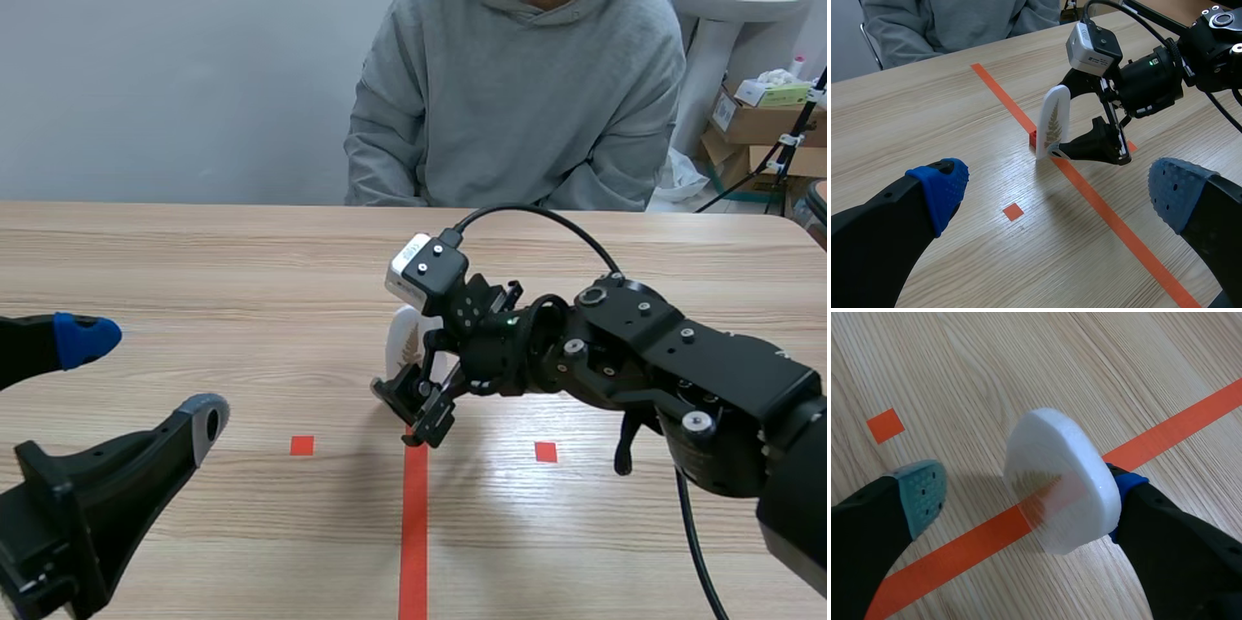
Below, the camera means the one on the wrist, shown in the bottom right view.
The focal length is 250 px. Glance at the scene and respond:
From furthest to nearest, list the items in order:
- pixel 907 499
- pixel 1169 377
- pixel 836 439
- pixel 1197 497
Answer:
pixel 1169 377 → pixel 1197 497 → pixel 836 439 → pixel 907 499

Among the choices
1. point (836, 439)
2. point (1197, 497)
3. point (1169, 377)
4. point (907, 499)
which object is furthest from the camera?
point (1169, 377)

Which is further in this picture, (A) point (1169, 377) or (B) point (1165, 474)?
(A) point (1169, 377)

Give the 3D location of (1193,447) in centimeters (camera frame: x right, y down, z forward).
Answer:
(12.5, -1.4, 20.3)

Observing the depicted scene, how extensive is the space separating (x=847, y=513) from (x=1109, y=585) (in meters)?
0.152

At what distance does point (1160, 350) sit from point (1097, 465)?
0.200 meters

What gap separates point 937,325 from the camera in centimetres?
20.6

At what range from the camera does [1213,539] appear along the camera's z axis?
0.224ft

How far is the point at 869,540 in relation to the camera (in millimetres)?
88

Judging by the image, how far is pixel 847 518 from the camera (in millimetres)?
78

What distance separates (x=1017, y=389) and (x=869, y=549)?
148 millimetres

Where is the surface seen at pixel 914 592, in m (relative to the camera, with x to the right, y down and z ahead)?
(-0.077, 0.078, 0.150)

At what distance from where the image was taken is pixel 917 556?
6.15 inches

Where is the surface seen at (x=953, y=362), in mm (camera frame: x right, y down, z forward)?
(-69, -82, 198)

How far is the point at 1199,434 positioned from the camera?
20.7cm

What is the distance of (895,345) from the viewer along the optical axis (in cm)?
19.6

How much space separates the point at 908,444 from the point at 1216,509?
23.3 cm

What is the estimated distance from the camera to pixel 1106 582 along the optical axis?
0.544ft

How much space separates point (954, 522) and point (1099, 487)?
0.381 ft

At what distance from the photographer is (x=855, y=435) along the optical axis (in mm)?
173

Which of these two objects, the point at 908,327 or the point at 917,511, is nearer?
the point at 917,511

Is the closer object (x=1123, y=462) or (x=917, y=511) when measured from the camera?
(x=917, y=511)

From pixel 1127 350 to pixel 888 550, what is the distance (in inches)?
9.07
